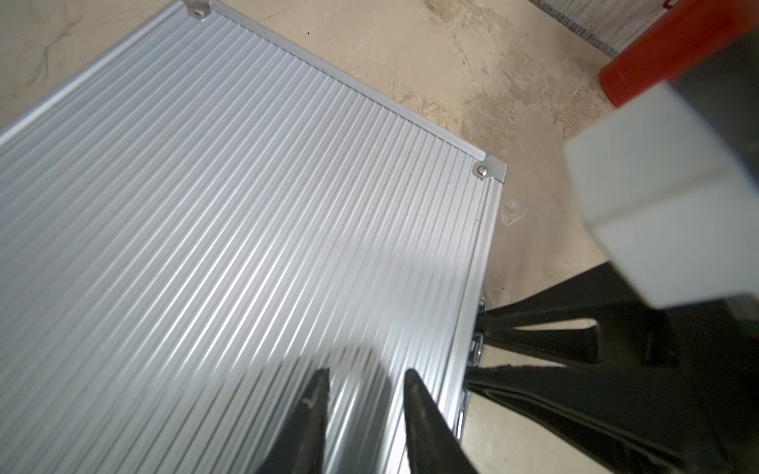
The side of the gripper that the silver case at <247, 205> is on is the left.
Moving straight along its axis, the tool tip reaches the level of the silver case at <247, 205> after 4 centimeters.
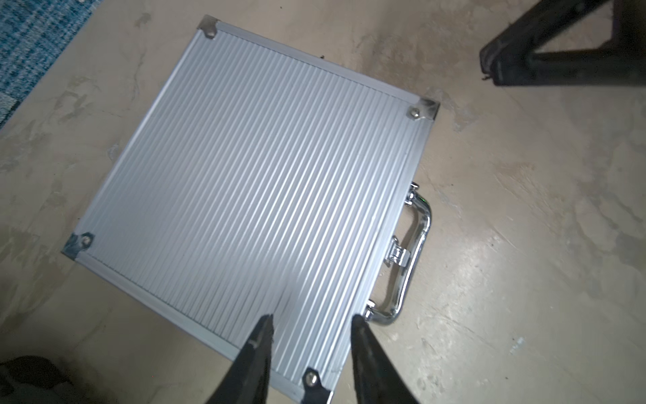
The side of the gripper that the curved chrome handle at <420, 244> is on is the right.
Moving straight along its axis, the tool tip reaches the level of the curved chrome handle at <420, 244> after 10 centimeters.
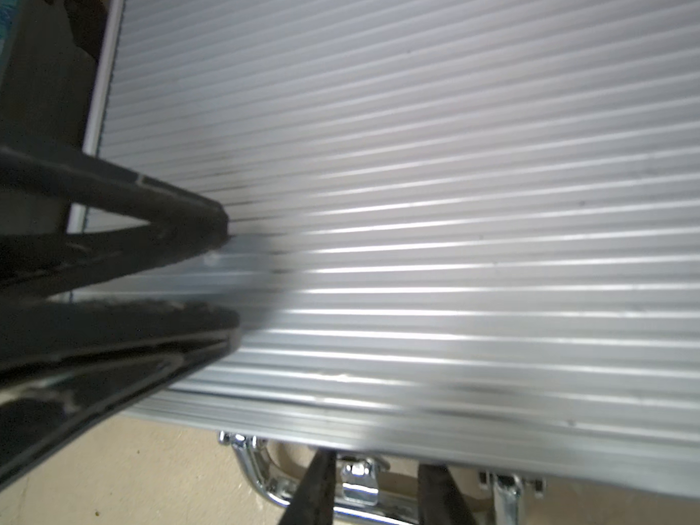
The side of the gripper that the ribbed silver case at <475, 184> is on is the right.
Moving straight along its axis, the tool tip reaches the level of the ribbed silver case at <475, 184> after 3 centimeters.
